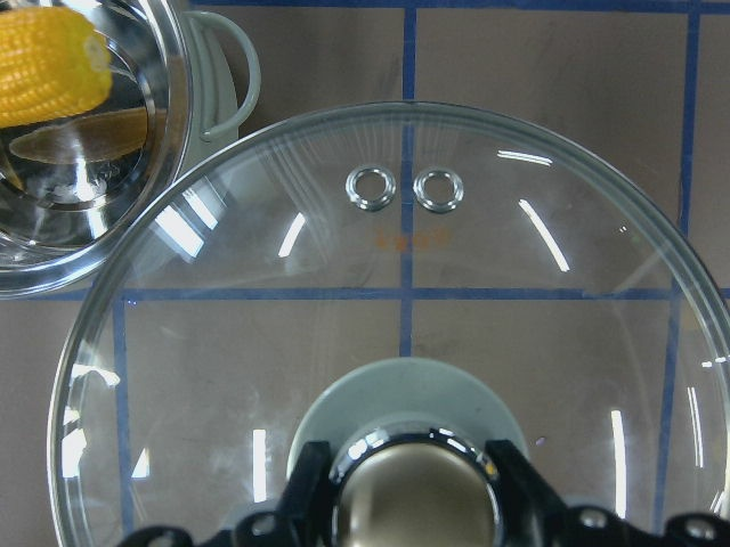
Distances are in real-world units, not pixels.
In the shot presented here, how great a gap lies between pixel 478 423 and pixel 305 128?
120 mm

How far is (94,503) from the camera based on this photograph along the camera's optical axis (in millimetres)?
193

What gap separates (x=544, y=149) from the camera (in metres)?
0.195

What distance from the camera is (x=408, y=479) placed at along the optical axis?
0.127 m

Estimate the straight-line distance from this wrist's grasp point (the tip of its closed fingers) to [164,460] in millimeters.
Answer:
109

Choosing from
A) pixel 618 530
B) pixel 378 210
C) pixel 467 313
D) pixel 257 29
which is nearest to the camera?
pixel 618 530

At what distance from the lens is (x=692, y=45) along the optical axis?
43.1 centimetres

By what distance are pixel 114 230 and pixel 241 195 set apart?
141 millimetres

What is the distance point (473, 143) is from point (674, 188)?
32.8 cm

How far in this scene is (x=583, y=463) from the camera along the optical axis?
446 mm

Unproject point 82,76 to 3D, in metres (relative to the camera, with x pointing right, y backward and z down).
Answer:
(-0.167, -0.304, -0.112)

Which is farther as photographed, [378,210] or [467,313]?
[467,313]

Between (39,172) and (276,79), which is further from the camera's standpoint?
(276,79)

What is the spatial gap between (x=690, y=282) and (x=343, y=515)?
14.8cm

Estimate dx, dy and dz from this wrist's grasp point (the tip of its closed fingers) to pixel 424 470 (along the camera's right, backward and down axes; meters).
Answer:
(0.002, 0.032, -0.012)

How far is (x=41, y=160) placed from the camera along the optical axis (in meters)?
0.374

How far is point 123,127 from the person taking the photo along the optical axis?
375 mm

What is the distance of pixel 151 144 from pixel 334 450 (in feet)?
1.006

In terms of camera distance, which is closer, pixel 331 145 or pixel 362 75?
pixel 331 145

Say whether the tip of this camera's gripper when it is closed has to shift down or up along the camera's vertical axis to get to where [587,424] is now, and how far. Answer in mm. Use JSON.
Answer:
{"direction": "down", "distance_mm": 70}

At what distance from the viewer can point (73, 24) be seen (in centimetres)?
29.4

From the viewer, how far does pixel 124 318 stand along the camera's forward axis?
21.0 cm

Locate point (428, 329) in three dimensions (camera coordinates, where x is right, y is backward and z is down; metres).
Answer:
(0.049, -0.454, 0.052)

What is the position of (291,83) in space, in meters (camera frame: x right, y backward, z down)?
(-0.065, -0.425, -0.150)

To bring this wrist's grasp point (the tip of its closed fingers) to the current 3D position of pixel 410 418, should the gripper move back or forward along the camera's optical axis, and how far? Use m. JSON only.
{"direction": "back", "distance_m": 0.019}

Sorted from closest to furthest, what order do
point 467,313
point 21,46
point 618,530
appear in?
point 618,530, point 21,46, point 467,313

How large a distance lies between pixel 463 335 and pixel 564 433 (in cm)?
11.8
